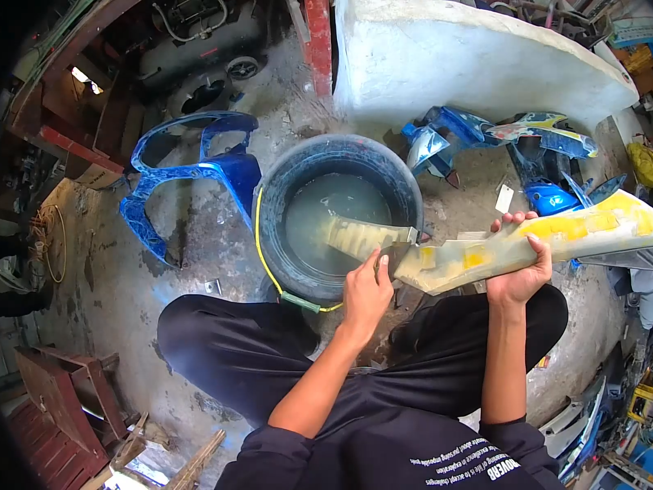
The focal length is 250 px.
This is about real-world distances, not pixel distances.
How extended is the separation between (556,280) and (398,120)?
818 mm

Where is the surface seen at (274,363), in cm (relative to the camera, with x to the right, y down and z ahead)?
(-8.6, 18.5, 36.0)

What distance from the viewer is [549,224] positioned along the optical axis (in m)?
0.216

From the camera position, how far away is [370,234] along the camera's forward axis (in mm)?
495

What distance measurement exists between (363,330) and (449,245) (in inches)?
7.12

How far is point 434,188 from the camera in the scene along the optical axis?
2.288ft

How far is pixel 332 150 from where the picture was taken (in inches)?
20.36

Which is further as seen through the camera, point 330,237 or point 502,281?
point 330,237

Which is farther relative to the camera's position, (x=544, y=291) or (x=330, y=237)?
(x=330, y=237)

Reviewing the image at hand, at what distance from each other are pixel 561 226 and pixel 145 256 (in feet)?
3.741

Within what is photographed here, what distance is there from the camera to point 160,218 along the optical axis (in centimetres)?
79.2

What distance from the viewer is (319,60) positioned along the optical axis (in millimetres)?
521

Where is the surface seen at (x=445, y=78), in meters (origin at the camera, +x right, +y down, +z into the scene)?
(0.263, -0.393, 0.440)

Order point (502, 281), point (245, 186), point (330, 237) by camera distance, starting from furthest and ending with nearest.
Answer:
point (330, 237) > point (245, 186) > point (502, 281)

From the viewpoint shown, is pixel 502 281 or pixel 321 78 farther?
pixel 321 78

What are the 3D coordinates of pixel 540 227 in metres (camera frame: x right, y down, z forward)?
(0.260, -0.025, 0.226)

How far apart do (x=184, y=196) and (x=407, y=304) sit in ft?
2.718

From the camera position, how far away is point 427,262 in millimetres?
366

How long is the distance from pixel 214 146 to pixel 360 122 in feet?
1.678

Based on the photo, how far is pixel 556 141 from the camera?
1.678 ft

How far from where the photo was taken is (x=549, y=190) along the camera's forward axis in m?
0.562

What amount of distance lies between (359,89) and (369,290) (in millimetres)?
424

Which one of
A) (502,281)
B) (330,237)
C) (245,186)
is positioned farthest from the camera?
(330,237)
